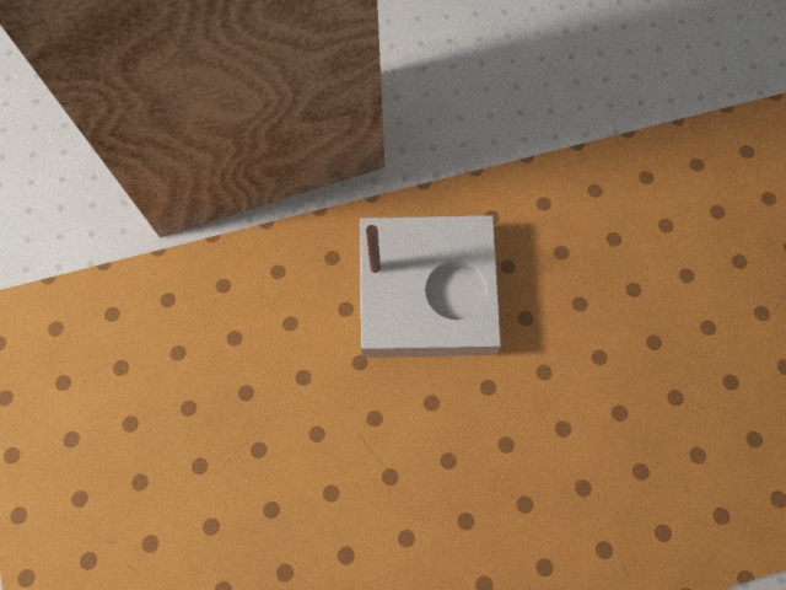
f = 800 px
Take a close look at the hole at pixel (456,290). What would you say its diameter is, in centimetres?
3 cm
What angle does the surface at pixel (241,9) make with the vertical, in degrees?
0 degrees
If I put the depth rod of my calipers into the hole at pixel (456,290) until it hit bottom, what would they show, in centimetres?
1 cm
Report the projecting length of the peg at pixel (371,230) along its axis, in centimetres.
5 cm
